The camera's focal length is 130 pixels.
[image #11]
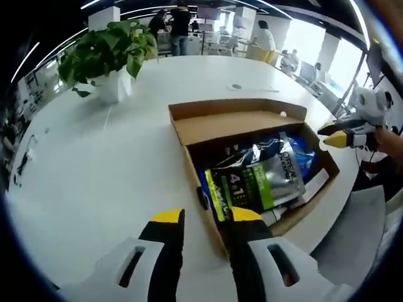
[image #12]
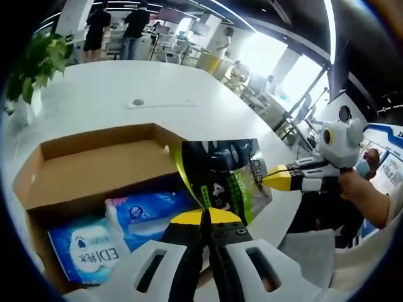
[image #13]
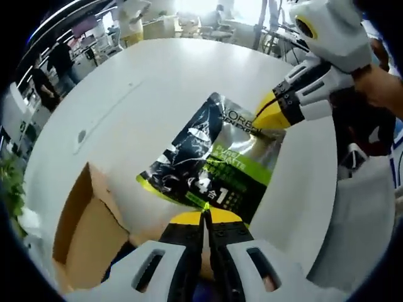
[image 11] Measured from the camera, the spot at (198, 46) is 234 cm away.
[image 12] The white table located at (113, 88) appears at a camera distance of 39 cm.
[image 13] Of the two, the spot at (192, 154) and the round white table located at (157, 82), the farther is the round white table located at (157, 82).
